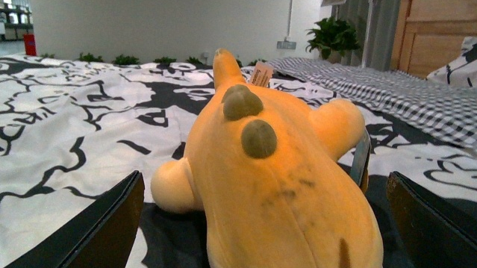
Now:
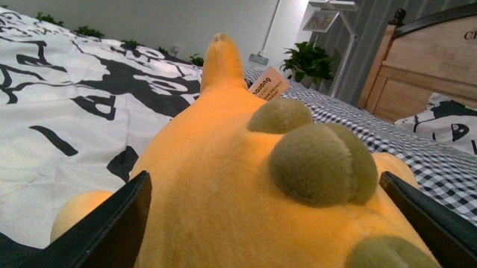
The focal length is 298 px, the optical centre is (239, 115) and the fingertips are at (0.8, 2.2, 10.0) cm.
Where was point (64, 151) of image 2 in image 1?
[143, 152]
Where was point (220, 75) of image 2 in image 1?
[224, 78]
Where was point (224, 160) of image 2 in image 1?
[216, 136]
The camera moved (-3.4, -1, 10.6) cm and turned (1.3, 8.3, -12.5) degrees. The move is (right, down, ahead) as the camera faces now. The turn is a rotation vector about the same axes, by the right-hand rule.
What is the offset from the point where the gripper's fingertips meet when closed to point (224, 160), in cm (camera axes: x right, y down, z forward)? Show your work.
Same point in image 1: (216, 136)
Lens distortion: too large to triangulate
Depth by eye ≈ 8.9 cm
Right of the camera = (x - centre x) × depth / focal length = (224 - 239) × 8.9 / 298 = -0.4 cm
Down from the camera = (y - centre y) × depth / focal length = (160 - 115) × 8.9 / 298 = 1.3 cm
From the fingertips = (right, down, depth) - fingertips = (-0.4, 1.3, 8.9) - (0.8, 2.2, 10.0) = (-1.2, -0.9, -1.1) cm
Is that point where the fingertips would close? maybe
